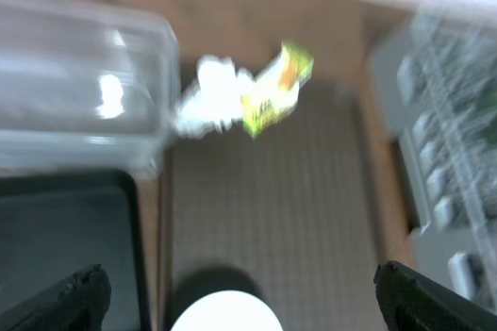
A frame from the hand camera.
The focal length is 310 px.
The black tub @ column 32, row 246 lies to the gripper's left.
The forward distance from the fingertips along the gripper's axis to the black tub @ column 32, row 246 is 163 millimeters.
